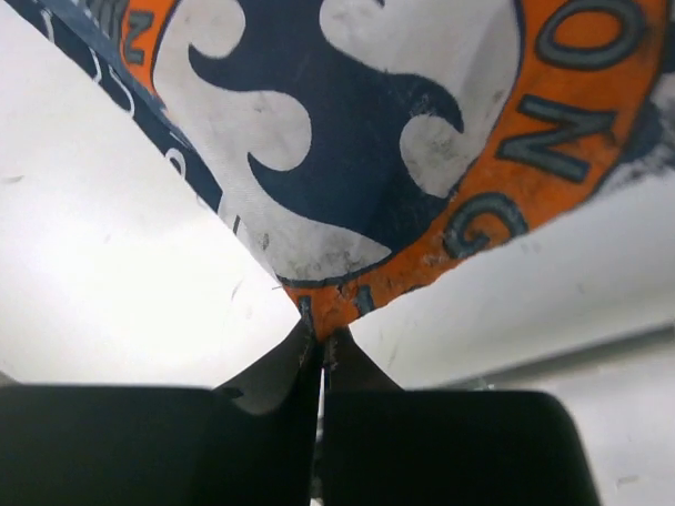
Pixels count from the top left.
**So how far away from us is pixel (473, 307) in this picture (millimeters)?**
approximately 233 millimeters

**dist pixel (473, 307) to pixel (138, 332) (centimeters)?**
approximately 21.1 centimeters

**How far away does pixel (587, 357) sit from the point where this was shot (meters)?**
approximately 0.244 meters

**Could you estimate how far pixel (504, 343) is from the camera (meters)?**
approximately 0.247 meters

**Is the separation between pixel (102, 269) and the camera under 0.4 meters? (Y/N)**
Y

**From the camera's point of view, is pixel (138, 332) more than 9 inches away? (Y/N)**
Y

